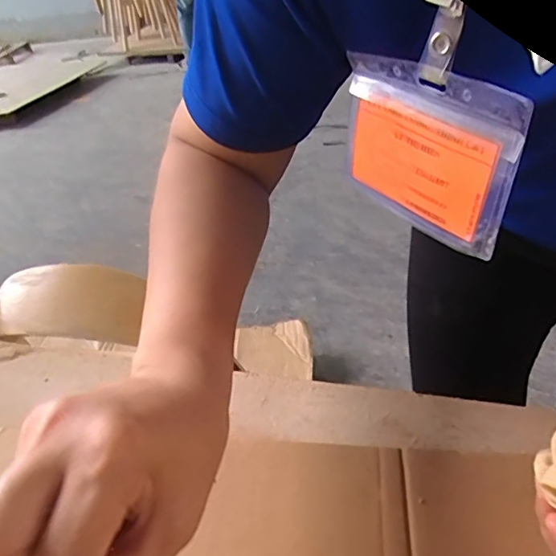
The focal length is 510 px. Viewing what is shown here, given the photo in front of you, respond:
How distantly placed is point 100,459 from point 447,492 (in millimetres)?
234

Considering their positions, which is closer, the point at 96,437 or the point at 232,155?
the point at 96,437

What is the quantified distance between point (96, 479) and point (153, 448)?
0.025m

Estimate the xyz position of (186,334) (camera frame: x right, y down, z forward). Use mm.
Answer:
(-51, 31, 281)

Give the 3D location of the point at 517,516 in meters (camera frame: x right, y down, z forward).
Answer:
(0.145, 0.145, 0.308)

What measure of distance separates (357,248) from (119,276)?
105.5 centimetres

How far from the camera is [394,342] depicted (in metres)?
1.540

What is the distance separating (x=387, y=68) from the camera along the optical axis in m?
0.248

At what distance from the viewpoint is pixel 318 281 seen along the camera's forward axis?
1.707 m

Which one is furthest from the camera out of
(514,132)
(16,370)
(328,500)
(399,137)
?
(16,370)

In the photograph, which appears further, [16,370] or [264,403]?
[16,370]

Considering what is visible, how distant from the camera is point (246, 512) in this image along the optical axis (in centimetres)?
32.2

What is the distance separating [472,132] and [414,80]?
1.52 inches

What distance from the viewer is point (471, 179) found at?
23.8cm

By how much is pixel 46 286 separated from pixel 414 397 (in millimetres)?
950

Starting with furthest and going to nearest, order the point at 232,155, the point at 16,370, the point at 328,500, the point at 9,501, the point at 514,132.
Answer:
the point at 16,370 > the point at 232,155 > the point at 328,500 > the point at 514,132 > the point at 9,501

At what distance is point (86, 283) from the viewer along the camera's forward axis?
44.94 inches

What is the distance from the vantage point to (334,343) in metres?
1.533

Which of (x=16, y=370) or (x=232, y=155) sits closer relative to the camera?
(x=232, y=155)

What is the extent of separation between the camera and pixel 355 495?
0.333 m

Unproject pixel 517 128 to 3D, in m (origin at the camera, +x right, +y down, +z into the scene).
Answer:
(0.099, -0.062, 0.210)

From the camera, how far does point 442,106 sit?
0.772ft

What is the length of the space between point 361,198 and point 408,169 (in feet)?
6.190
